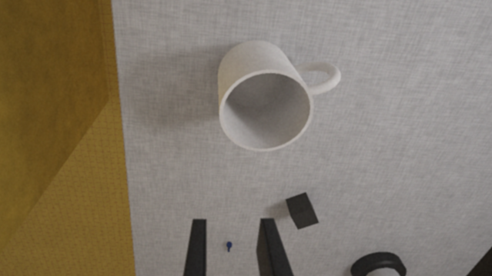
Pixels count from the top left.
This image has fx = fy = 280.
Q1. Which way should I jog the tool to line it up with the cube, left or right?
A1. right

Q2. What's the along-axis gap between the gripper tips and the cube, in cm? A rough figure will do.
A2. 19

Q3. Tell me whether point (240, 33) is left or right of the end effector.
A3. right

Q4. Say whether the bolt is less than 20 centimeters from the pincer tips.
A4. nope

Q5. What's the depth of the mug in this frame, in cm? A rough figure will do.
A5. 34

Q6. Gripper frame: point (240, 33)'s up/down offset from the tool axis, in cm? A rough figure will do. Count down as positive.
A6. -2

